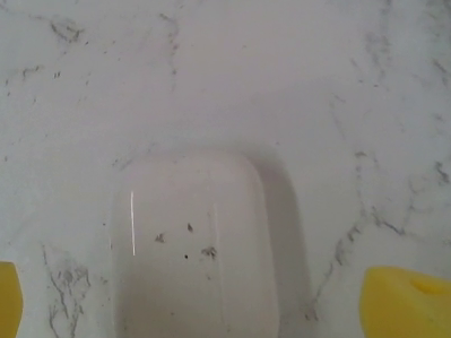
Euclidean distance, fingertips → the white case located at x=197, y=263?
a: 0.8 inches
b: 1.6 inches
b
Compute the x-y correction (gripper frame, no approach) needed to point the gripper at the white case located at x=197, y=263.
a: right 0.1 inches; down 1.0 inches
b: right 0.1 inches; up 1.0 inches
a
